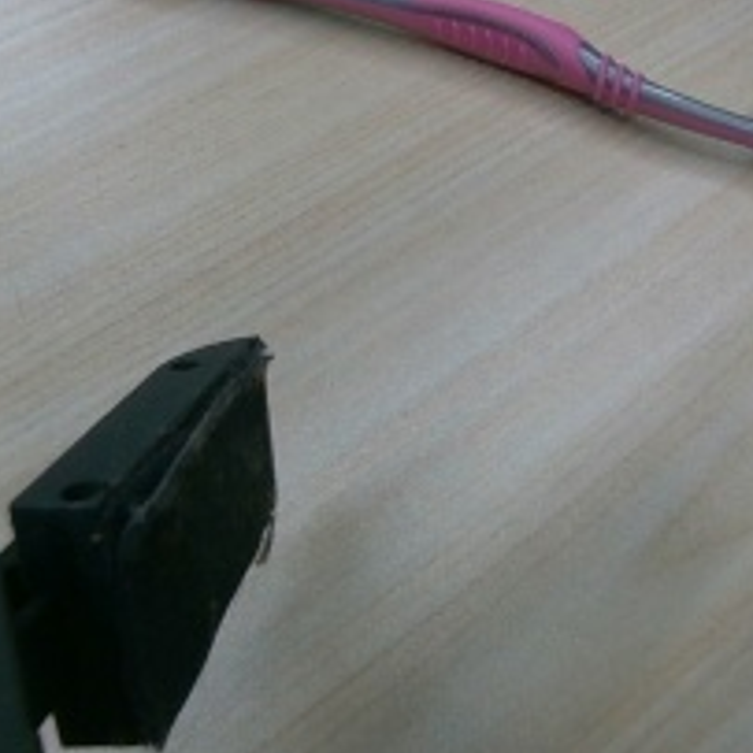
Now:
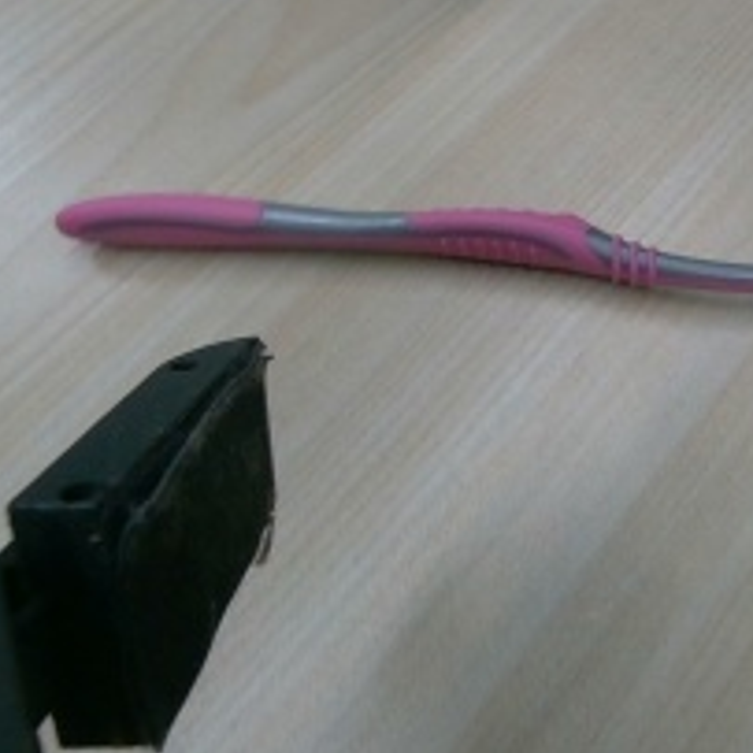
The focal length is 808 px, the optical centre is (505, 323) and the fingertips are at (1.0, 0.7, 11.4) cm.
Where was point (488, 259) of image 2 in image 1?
[478, 54]
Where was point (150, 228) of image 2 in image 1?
out of view
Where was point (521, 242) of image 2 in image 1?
[513, 40]
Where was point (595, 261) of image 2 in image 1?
[581, 74]
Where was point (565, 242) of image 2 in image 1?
[556, 50]
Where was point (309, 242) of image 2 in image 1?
out of view
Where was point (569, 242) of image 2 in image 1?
[560, 50]
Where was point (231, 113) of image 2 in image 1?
out of view
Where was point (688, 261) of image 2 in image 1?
[669, 93]
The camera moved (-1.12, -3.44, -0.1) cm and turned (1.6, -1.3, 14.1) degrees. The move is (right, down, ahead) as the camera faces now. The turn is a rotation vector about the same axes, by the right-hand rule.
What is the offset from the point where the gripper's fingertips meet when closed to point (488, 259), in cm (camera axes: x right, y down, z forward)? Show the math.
In image 1: (478, 54)
Lens distortion: small
Without the rotation = (478, 54) rotated by (-1.6, 1.3, -14.1) degrees = (435, 91)
Parallax in y = 91 - 259 = -168 px
Pixels from centre = 91 - 323 = -232 px
Depth = (focal length · move down - pixels from centre · move ahead) / parallax = (808 · (-3.44) - (-232) · (-0.1)) / (-168) = (-2779.52 - 23.2) / (-168) = -2802.72 / (-168) = 16.7 cm
Right of the camera = (x - centre x) · depth / focal length = (488 - 505) · 16.7 / 808 = -0.4 cm
Down from the camera = (y - centre y) · depth / focal length = (259 - 323) · 16.7 / 808 = -1.3 cm
From the fingertips = (right, down, depth) - fingertips = (-0.4, -1.3, 16.7) - (1.0, 0.7, 11.4) = (-1.4, -2.0, 5.3) cm
Would the fingertips close on that exact spot? no
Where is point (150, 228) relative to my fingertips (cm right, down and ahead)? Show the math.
In image 1: out of view, so can't triangulate
Estimated depth ≈ 17.1 cm
Right of the camera = (x - centre x) · depth / focal length = (150 - 505) · 17.1 / 808 = -7.5 cm
Down from the camera = (y - centre y) · depth / focal length = (228 - 323) · 17.1 / 808 = -2.0 cm
From the fingertips = (right, down, depth) - fingertips = (-7.5, -2.0, 17.1) - (1.0, 0.7, 11.4) = (-8.5, -2.7, 5.7) cm
Would the fingertips close on that exact spot? no
